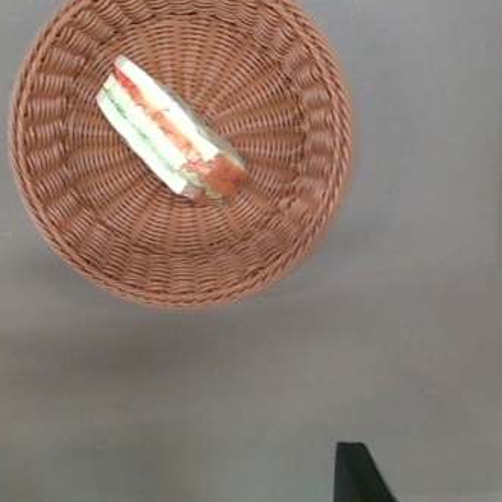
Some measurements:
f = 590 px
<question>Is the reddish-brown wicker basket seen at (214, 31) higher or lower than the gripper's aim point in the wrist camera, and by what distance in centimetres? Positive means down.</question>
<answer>-19.3</answer>
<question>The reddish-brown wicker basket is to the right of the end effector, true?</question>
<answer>yes</answer>
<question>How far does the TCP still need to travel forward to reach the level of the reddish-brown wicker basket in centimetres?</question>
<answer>38.5</answer>
